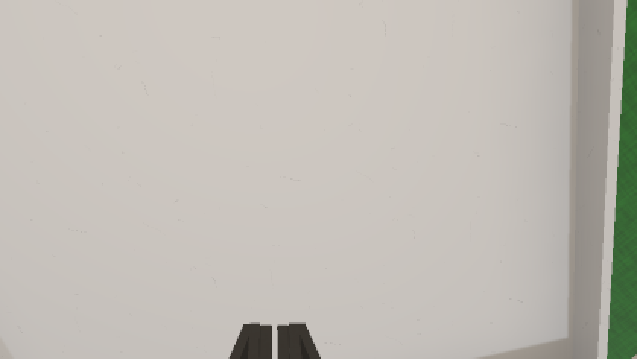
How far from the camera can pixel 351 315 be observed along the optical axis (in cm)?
25.8

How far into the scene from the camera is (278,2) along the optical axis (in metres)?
0.193

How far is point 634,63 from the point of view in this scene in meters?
0.226

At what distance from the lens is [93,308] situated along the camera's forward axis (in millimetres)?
237

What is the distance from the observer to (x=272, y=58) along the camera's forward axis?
0.660 feet

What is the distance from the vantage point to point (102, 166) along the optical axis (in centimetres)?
20.9

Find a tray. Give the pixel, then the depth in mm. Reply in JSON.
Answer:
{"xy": [215, 162], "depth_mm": 215}

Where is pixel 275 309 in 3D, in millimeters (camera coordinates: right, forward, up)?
(-21, 251, -63)

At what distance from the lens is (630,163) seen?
0.246m

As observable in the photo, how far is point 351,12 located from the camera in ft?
0.650

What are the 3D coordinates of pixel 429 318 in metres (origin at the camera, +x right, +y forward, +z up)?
(0.055, 0.265, -0.070)
